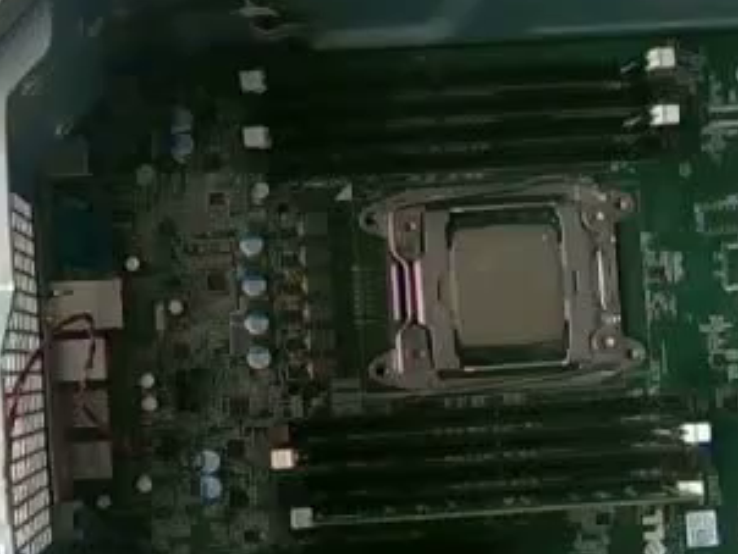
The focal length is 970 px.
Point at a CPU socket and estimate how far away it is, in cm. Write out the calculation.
Position in the image: (504, 296)
Endpoints: (390, 291), (617, 280)
Size in pixels = sqrt((617 - 390)^2 + (291 - 280)^2) = 227 px
Actual size: about 8.4 cm
Distance = focal length * actual size / size in pixels = 970 * 8.4 / 227 = 35.9 cm
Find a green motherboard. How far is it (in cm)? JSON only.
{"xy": [624, 528], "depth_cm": 35.7}
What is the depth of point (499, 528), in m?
0.355
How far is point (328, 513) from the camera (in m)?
0.349
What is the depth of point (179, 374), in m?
0.349
